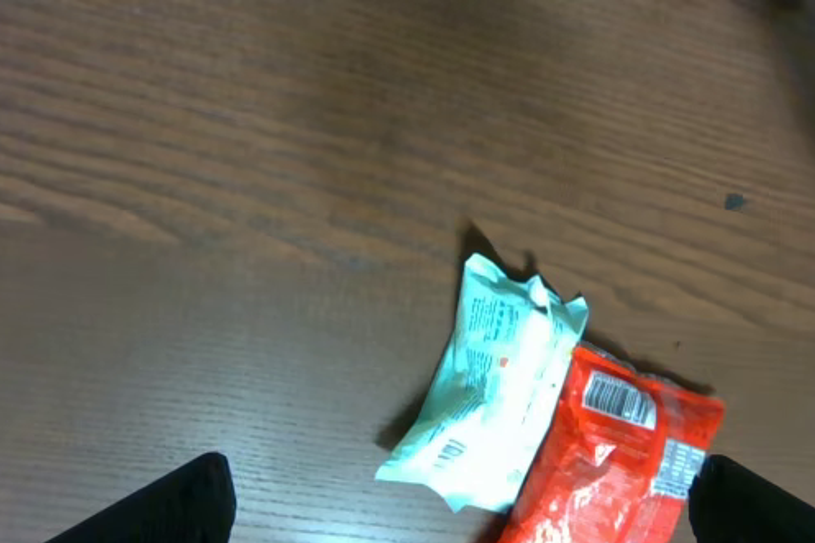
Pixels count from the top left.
Prompt: How far must the arm move sideways so the gripper is aligned with the narrow red stick pack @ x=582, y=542?
A) 2.7 inches right
B) 2.7 inches left
Response: A

Prompt: gripper pushed 3 inches where it points... still short of the narrow red stick pack?
A) Yes
B) No
Response: A

